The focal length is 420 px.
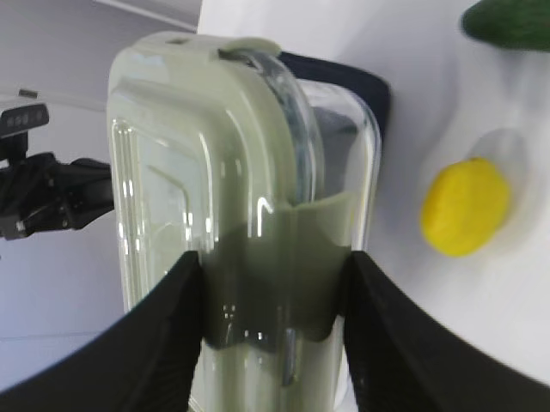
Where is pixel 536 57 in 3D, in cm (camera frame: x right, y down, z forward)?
(17.7, -9.1, 29.0)

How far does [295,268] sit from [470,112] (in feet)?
0.931

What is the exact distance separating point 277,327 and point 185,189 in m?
0.046

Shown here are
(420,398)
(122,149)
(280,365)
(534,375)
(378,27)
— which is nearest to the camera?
(420,398)

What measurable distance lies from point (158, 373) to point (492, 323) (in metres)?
0.290

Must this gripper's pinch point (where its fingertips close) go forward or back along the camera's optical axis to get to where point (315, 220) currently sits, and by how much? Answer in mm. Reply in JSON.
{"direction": "back", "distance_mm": 25}

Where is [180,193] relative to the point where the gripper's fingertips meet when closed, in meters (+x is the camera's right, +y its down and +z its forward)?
(-0.027, -0.025, 0.003)

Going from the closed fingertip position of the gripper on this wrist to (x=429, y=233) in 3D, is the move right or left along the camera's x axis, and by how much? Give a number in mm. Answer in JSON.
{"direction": "right", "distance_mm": 111}

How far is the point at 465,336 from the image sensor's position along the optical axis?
314 millimetres

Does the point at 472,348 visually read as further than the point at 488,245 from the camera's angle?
No

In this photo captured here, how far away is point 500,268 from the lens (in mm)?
296

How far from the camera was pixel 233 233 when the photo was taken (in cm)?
10.0

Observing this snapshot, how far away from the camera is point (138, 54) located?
0.133 metres

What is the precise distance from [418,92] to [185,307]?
1.101 feet

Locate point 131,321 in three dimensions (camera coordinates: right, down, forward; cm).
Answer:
(-2.8, 2.5, 8.1)

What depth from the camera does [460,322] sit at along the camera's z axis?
0.318 metres

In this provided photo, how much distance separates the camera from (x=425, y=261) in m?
0.349

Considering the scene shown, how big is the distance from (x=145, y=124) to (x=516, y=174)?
10.40 inches

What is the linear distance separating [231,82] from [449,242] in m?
0.242

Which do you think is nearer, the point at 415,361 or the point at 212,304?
the point at 415,361

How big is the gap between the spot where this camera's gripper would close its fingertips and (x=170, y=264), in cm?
4.0

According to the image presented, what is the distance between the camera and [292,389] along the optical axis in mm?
108

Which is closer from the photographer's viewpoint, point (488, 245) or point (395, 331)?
point (395, 331)

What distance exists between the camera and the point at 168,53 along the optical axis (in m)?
0.120

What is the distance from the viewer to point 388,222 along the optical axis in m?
0.387

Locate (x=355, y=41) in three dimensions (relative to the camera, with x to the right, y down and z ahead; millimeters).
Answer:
(84, -160, 454)

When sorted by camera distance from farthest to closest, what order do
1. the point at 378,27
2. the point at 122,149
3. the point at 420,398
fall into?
1. the point at 378,27
2. the point at 122,149
3. the point at 420,398
